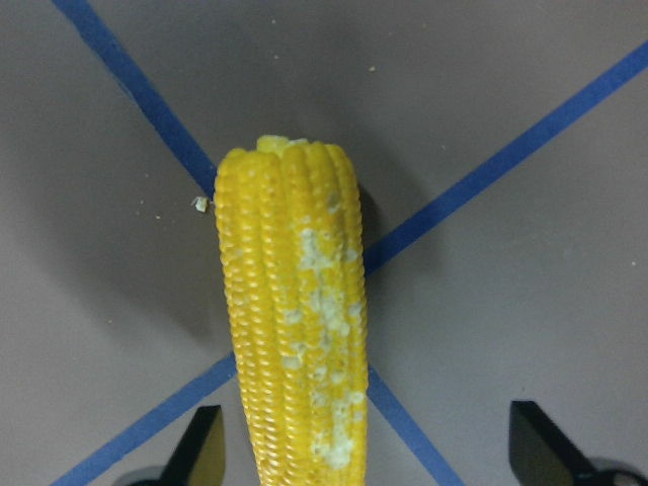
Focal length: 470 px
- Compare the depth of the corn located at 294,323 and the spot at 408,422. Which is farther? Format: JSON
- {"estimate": "spot at 408,422"}
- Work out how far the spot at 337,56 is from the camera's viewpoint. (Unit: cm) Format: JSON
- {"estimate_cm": 18.7}
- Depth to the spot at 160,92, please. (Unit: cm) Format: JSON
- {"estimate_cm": 18.1}
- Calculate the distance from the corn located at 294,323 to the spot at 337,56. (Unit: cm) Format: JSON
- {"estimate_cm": 10.7}
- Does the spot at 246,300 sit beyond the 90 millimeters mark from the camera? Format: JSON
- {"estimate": true}
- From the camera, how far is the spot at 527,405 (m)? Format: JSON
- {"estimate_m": 0.138}
